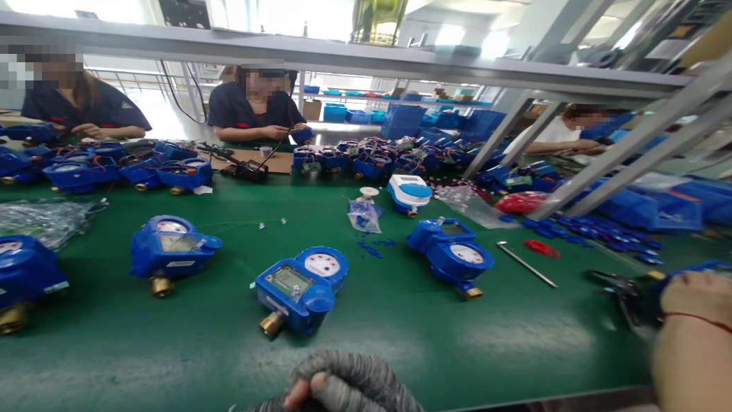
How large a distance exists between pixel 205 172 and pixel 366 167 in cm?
56.1

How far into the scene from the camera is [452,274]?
467 millimetres

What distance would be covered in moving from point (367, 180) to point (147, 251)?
27.48 inches

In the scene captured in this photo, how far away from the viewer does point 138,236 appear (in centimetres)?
31.3

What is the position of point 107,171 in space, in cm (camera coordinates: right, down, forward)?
(-73.8, -13.0, 46.3)

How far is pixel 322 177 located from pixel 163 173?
1.655ft

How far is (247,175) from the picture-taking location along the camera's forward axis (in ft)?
2.382

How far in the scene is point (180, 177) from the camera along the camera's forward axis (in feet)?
1.707

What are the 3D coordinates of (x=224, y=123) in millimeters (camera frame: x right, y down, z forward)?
(-730, -573, 969)

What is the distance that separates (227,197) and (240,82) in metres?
0.749

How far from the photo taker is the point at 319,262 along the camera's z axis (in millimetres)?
364

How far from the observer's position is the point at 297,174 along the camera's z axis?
78.0cm

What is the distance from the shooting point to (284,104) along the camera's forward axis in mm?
1107

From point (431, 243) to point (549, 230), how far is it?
0.536 metres

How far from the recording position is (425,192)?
66.9 cm

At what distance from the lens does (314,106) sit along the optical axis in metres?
4.328

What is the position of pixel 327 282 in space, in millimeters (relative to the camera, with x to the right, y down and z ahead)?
(-56, 141, 305)
